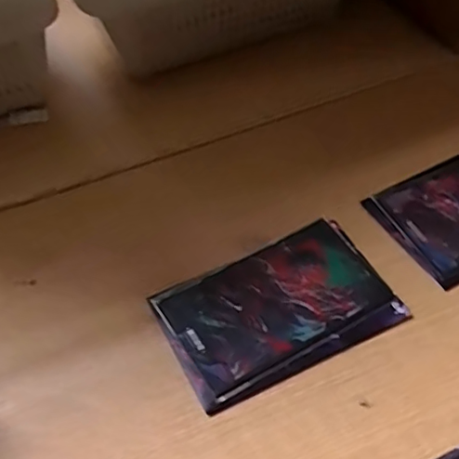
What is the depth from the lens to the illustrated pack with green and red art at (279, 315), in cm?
49.3
